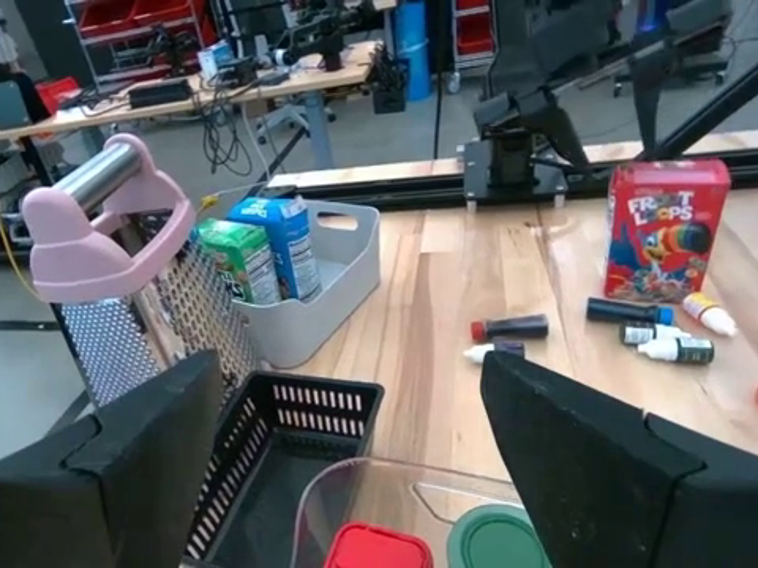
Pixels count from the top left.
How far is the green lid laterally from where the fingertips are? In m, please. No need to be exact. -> Just about 0.07 m to the right.
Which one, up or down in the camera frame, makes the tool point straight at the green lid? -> Down, toward the green lid.
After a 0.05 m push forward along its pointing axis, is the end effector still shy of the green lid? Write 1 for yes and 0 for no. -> 1
